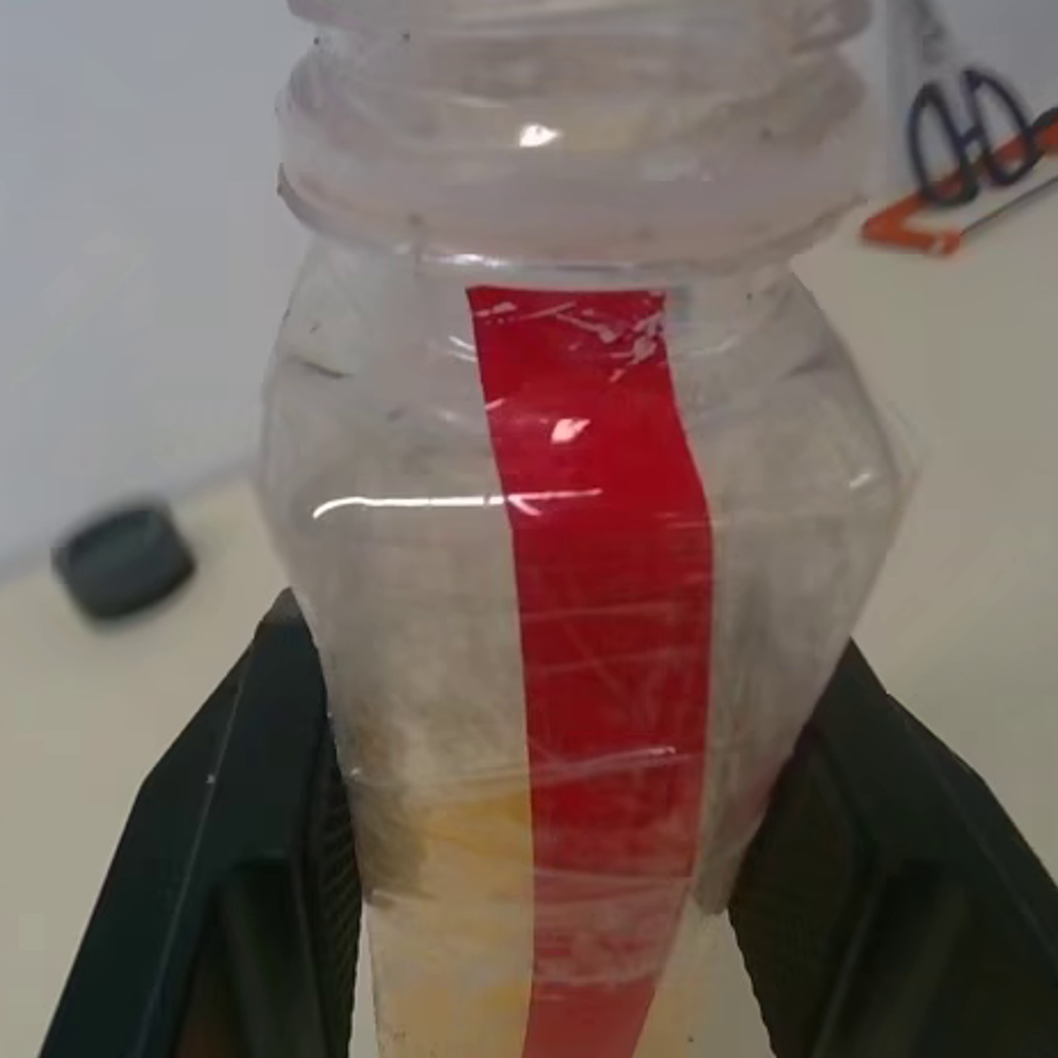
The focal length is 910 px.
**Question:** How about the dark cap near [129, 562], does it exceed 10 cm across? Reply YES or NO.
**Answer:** NO

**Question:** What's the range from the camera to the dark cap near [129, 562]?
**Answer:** 16.7 in

